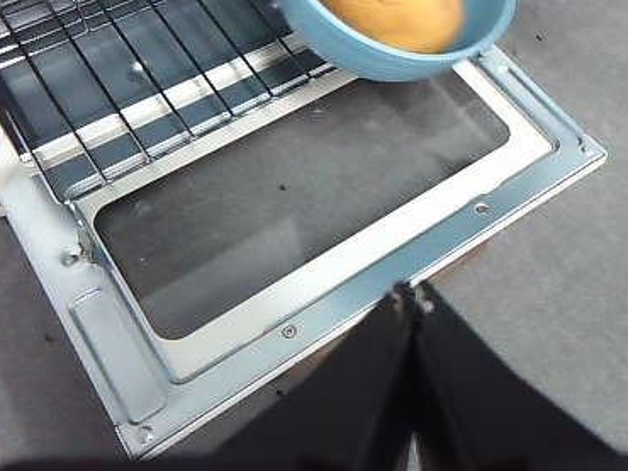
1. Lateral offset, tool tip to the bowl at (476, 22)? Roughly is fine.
right: 34 mm
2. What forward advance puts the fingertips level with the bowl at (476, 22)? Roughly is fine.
311 mm
